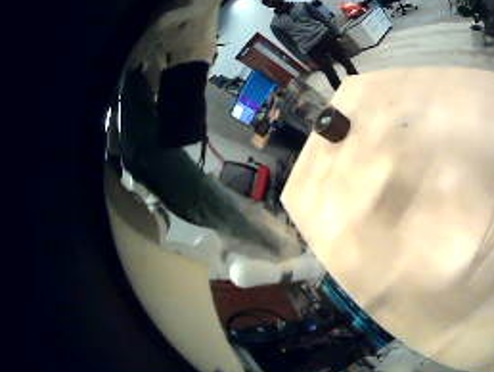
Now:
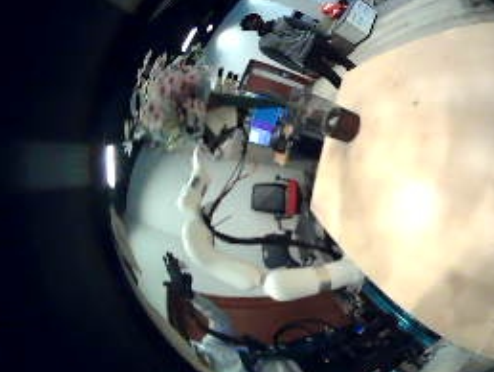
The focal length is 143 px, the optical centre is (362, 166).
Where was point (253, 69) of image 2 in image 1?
[256, 44]
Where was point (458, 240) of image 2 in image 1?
[417, 252]
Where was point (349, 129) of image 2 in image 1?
[338, 131]
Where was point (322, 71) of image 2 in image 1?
[322, 66]
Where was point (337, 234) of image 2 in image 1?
[304, 229]
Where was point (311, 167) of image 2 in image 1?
[286, 157]
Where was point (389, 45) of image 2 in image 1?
[394, 60]
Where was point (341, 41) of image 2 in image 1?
[350, 42]
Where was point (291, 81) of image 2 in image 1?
[289, 66]
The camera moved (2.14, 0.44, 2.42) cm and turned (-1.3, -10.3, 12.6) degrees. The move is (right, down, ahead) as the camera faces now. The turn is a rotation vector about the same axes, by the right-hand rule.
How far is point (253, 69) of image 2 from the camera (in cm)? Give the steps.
Same point in image 1: (256, 44)
Lens distortion: too large to triangulate
Depth ~ 258.1 cm
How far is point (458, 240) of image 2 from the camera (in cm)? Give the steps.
Same point in image 1: (417, 252)
Lens distortion: too large to triangulate
Depth ~ 21.2 cm
